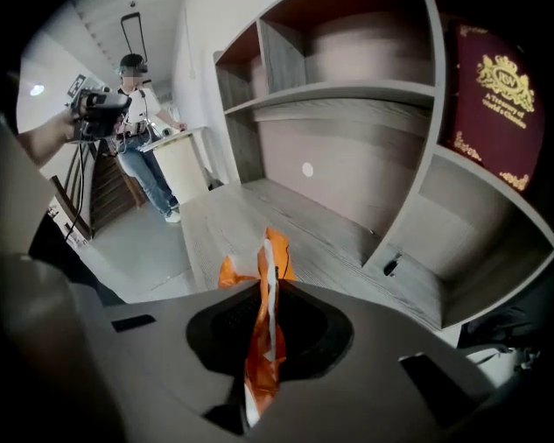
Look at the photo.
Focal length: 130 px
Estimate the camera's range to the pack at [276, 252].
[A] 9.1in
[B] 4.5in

[B]

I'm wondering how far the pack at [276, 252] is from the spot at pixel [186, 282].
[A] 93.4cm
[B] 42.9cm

[A]

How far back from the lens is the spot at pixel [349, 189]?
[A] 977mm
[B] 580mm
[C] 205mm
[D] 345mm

[D]

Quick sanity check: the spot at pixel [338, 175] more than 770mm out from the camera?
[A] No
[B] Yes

[A]

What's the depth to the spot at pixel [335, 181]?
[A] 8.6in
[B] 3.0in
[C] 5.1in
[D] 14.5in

[D]

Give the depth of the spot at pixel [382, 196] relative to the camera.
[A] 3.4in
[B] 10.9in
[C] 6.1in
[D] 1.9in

[B]

